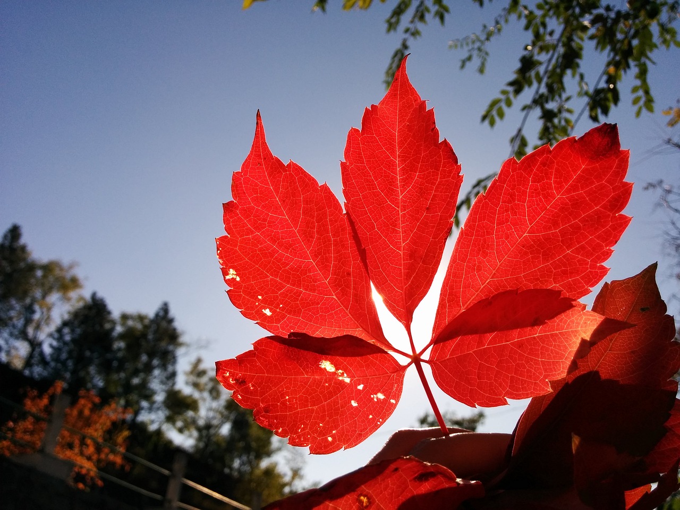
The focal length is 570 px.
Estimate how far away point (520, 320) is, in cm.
17.6
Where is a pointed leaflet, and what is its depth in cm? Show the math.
Position in the image: (400, 195)
Endpoints: (405, 58), (405, 323)
Apparent size = 323 - 58 = 265 px
Physical size ≈ 8.5 cm
Distance from the camera = focal length * physical size / apparent size = 570 * 8.5 / 265 = 18.3 cm
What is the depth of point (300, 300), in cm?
18.3
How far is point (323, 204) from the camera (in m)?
0.18
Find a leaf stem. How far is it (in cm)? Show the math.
Position in the image: (426, 383)
Endpoints: (406, 328), (445, 435)
Apparent size = sqrt((445 - 406)^2 + (435 - 328)^2) = 114 px
Physical size ≈ 3.7 cm
Distance from the camera = focal length * physical size / apparent size = 570 * 3.7 / 114 = 18.5 cm
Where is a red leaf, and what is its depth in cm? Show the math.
Position in the image: (401, 264)
Endpoints: (245, 315), (622, 216)
Apparent size = sqrt((622 - 245)^2 + (315 - 216)^2) = 390 px
Physical size ≈ 12.4 cm
Distance from the camera = focal length * physical size / apparent size = 570 * 12.4 / 390 = 18.1 cm
